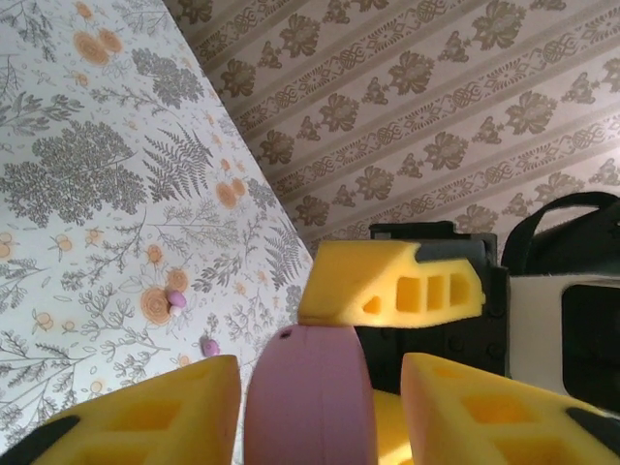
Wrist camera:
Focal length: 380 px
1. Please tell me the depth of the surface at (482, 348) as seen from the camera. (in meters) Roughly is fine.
about 0.15 m
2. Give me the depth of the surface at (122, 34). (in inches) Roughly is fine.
about 19 in
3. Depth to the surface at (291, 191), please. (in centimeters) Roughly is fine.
about 75 cm
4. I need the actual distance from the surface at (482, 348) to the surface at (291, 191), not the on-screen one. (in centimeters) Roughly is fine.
about 62 cm
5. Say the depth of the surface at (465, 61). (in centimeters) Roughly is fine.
about 58 cm
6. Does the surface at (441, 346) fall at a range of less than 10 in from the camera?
yes
